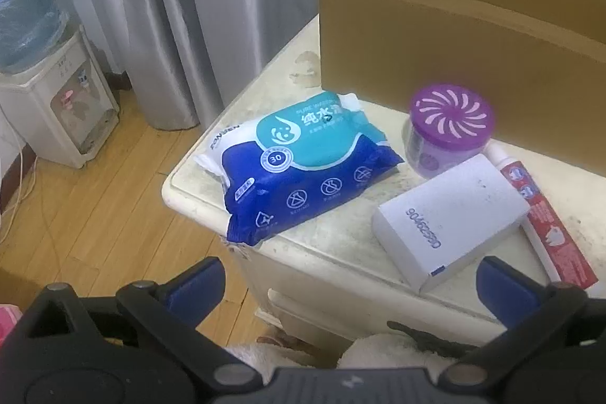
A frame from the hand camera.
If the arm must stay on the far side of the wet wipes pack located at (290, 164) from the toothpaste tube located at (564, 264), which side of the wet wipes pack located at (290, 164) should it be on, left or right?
Left.
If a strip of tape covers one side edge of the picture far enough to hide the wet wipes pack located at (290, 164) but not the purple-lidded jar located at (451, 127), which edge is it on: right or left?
Left.
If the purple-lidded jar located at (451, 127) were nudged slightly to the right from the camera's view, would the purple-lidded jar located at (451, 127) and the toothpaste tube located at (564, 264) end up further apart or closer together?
Closer together.
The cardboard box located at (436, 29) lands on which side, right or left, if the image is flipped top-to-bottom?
Right.
